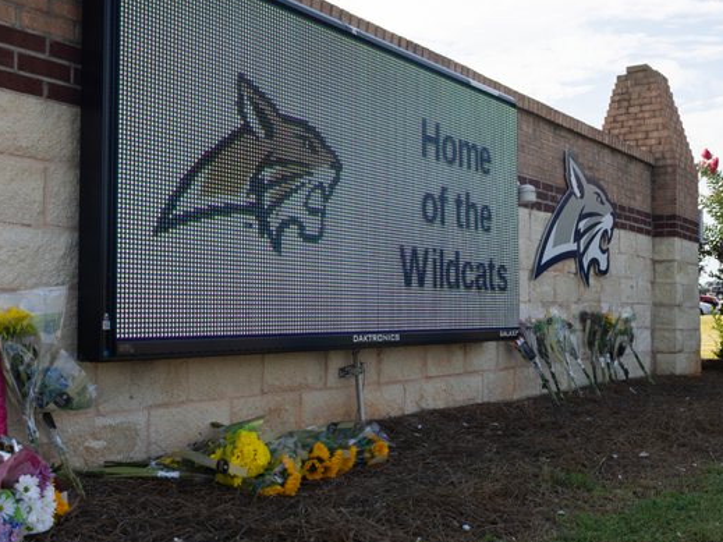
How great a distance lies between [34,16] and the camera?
354cm

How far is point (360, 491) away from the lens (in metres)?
3.71

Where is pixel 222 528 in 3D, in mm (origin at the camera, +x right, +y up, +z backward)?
(-523, -970, -3079)

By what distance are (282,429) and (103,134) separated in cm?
195

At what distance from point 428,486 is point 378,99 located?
8.07 feet

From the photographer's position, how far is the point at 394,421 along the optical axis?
5.29 m

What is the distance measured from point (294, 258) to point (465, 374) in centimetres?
234

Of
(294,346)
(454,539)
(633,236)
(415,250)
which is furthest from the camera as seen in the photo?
(633,236)

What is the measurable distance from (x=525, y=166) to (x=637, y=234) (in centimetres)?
278

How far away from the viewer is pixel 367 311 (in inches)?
193

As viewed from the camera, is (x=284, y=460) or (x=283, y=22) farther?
(x=283, y=22)

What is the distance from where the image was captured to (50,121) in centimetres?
358

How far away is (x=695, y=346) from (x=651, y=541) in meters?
7.31

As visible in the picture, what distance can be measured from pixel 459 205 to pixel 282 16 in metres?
2.09

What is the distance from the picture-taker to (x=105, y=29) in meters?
3.55

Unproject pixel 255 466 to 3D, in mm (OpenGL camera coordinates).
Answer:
(-462, -854, -3578)

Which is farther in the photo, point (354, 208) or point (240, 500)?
point (354, 208)

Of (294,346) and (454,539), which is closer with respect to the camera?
(454,539)

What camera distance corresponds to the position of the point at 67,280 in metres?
3.62

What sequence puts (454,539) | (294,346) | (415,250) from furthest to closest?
(415,250) → (294,346) → (454,539)

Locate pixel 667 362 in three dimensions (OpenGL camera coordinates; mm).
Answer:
(3617, -1085, -9445)

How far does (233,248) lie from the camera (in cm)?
402

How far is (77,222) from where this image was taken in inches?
144
